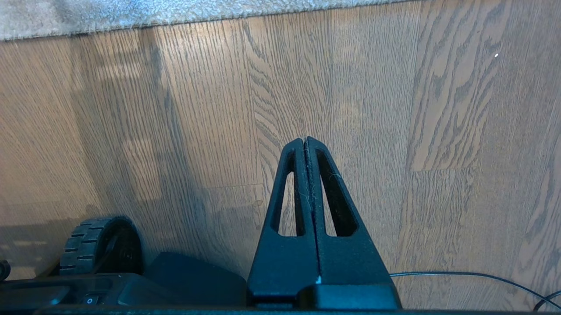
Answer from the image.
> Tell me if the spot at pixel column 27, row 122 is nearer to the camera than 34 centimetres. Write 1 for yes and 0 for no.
0
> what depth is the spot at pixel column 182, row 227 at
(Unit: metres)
approximately 0.542 metres
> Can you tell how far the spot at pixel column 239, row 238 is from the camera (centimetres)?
approximately 55.0 centimetres
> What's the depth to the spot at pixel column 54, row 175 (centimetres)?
approximately 49.8 centimetres
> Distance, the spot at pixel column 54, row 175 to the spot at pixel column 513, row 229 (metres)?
approximately 0.861 metres
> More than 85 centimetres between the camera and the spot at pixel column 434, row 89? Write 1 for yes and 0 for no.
0
